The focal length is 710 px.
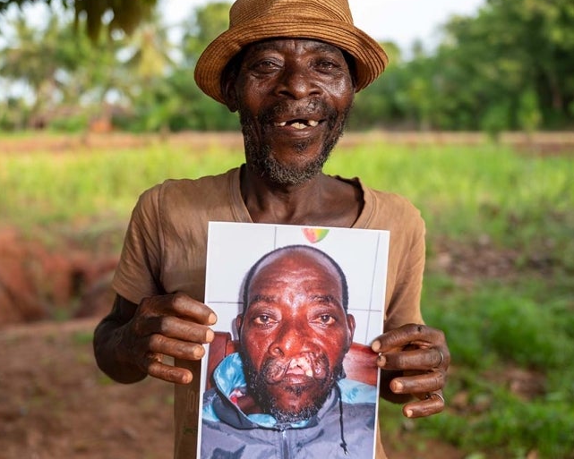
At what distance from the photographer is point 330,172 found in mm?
9115

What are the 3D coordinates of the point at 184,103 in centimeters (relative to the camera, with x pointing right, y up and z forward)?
(-368, 456, 2566)

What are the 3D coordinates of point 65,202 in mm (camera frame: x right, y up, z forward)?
(-3036, 369, 9801)

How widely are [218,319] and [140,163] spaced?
395 inches

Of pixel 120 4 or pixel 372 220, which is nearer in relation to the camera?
pixel 372 220

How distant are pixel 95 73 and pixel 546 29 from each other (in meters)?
15.9

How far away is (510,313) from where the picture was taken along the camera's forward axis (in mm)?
4615

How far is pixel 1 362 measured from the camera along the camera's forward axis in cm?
477

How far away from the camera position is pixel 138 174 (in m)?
10.8

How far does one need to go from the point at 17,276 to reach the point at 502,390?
19.2 ft

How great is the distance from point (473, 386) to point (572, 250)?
119 inches

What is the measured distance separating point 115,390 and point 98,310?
2.68 meters

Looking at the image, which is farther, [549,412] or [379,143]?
[379,143]

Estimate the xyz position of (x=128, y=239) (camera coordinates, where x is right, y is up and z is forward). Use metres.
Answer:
(-0.33, -0.02, 1.46)

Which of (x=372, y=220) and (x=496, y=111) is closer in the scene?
(x=372, y=220)

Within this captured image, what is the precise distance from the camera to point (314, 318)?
4.18ft

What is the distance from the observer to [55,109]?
28462 millimetres

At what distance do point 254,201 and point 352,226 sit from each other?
21cm

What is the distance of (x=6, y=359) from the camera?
4846 millimetres

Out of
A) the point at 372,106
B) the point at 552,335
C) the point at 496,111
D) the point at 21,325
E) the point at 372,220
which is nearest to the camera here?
the point at 372,220

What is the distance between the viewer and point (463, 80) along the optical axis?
24957 mm

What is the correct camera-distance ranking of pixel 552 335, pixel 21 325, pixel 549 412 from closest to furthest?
pixel 549 412, pixel 552 335, pixel 21 325

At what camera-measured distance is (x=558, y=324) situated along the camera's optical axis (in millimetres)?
4693
